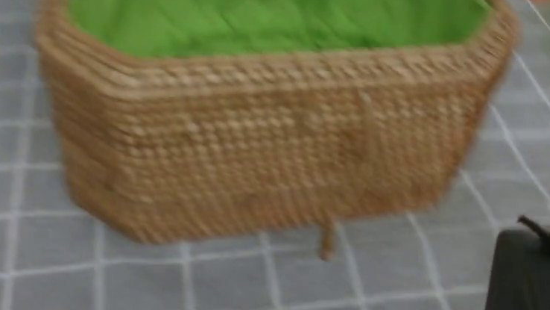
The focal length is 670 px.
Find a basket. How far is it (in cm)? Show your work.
Position in the image: (221, 146)
Opposite edges: (39, 57), (489, 96)
Apparent span = √((489 - 39)² + (96 - 57)²) = 452 px
True span ≈ 23.4 cm
Depth = focal length × true span / apparent span = 670 × 23.4 / 452 = 34.7 cm
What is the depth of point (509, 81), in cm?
53.5
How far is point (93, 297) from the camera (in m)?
0.365
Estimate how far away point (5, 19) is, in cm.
53.2
